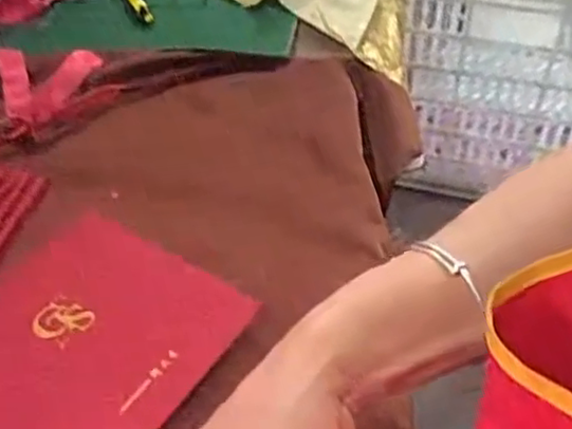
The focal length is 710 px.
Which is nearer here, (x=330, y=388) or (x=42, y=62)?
(x=330, y=388)

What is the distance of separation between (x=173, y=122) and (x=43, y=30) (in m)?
0.177

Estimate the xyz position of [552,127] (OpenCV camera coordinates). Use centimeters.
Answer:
(41.6, -13.6, 110.9)

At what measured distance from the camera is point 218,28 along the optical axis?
0.641 metres

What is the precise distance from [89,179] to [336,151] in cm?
17.4

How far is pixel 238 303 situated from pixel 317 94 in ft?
0.703

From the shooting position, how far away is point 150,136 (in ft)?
1.645

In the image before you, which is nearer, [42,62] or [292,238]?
[292,238]

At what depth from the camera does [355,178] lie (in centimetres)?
50.1

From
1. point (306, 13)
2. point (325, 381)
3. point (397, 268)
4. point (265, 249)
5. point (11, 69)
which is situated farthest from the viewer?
point (306, 13)

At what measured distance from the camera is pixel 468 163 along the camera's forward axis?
1.209 m

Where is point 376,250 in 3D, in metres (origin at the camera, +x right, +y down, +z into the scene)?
(0.059, 0.024, 0.461)

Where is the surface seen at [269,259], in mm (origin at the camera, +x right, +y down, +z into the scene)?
(-10, 28, 438)

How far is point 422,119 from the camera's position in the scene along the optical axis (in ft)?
3.731

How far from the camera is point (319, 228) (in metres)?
0.465

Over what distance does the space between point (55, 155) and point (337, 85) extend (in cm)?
22.1

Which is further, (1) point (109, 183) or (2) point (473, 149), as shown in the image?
(2) point (473, 149)

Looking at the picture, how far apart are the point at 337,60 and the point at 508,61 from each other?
1.698 feet

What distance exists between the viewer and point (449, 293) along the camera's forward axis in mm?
288

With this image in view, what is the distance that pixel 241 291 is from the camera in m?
0.408

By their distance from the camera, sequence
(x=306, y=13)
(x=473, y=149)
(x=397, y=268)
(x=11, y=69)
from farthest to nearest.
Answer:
1. (x=473, y=149)
2. (x=306, y=13)
3. (x=11, y=69)
4. (x=397, y=268)

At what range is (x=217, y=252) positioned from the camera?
436 millimetres

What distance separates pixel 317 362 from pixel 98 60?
1.197 feet
